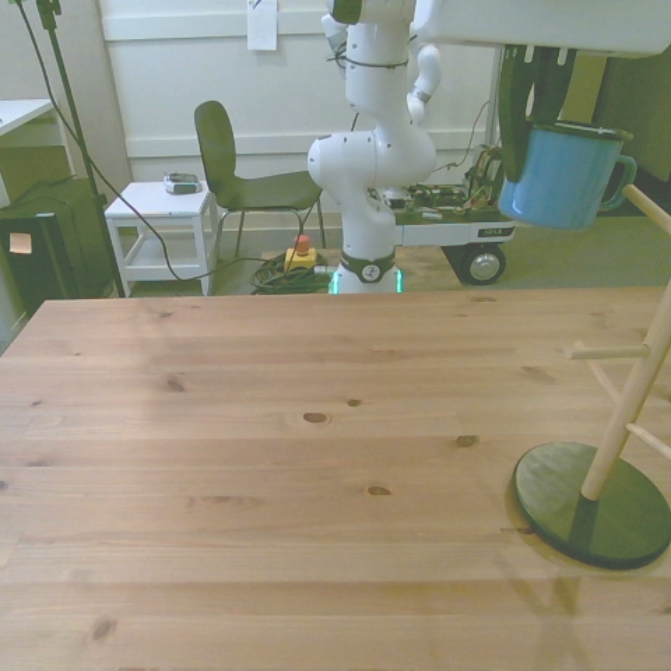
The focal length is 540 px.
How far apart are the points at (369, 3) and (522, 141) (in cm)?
48.5
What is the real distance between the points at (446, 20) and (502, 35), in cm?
4.5
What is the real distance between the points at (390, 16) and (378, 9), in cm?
2.6
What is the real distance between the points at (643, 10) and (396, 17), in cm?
48.8
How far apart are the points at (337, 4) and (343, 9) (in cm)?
1.0
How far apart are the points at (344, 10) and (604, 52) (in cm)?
47.1
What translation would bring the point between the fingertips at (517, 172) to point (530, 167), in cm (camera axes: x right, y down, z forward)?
0.5, -0.1, -1.2
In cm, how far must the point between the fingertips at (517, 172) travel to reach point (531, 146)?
2.4
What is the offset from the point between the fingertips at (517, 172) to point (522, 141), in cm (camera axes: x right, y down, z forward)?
-0.5, -1.9, -2.0
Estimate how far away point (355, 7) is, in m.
0.79
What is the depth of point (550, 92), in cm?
42.8
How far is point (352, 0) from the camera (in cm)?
78.5
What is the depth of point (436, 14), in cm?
39.3
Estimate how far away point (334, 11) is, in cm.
81.4
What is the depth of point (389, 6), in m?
0.80
